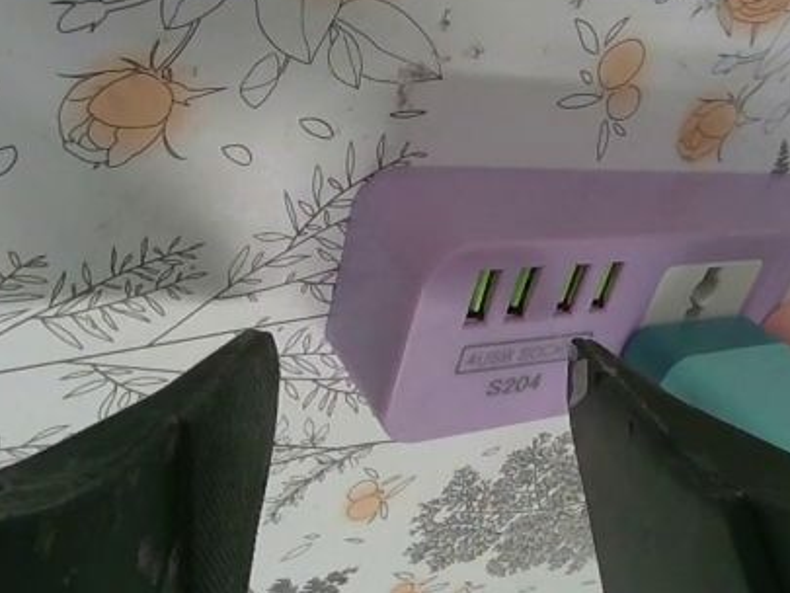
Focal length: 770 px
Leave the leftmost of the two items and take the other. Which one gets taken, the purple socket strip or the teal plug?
The teal plug.
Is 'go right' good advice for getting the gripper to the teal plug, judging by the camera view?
Yes.
